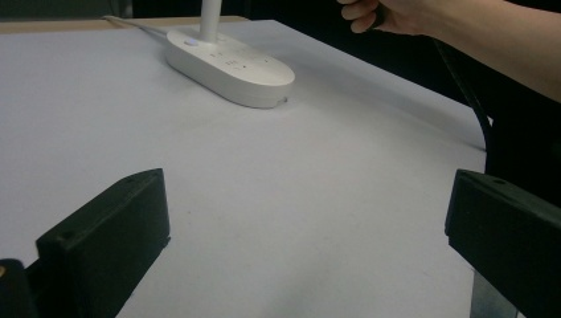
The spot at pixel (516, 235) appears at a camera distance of 2.3 in.
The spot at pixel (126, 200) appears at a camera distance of 2.8 in.
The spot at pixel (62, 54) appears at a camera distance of 12.3 in.
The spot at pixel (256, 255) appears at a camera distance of 7.0 in.
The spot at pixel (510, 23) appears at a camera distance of 12.3 in.
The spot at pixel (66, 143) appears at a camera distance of 8.3 in.
